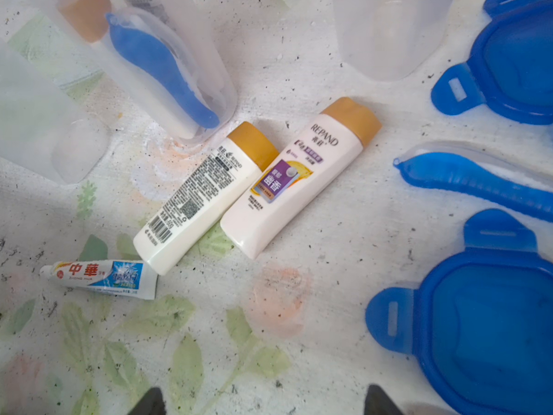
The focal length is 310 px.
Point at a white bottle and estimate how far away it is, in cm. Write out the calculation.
Position in the image: (327, 145)
Endpoints: (231, 240), (365, 107)
Apparent size = √((365 − 231)² + (240 − 107)²) = 189 px
Actual size ≈ 11.8 cm
Distance from the camera = focal length × actual size ÷ apparent size = 310 × 11.8 ÷ 189 = 19.4 cm
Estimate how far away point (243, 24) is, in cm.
28.8
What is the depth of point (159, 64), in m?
0.19
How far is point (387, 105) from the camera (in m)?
0.22
